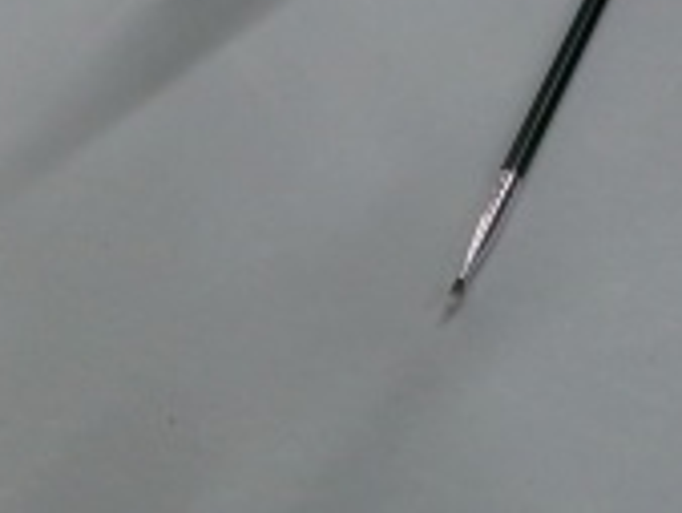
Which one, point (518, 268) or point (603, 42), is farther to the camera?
point (603, 42)

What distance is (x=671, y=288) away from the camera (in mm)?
202

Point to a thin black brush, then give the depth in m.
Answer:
[562, 70], 0.222 m

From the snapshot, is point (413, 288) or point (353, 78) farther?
point (353, 78)

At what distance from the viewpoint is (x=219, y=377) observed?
0.628 ft

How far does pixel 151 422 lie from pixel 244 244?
46 mm

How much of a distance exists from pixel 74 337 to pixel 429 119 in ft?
0.33

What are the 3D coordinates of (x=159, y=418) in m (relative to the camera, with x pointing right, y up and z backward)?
(-0.040, -0.035, -0.187)

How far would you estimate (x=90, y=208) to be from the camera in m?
0.21

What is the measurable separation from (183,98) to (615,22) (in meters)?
0.11

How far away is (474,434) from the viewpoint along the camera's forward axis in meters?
0.19

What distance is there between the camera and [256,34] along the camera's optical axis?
0.23 m

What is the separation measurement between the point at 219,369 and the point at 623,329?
90mm

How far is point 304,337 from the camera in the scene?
0.20m

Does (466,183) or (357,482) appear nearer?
(357,482)

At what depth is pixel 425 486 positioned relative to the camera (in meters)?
0.18

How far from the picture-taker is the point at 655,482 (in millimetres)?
184

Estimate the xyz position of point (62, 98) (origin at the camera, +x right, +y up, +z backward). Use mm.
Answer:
(-71, 40, -221)
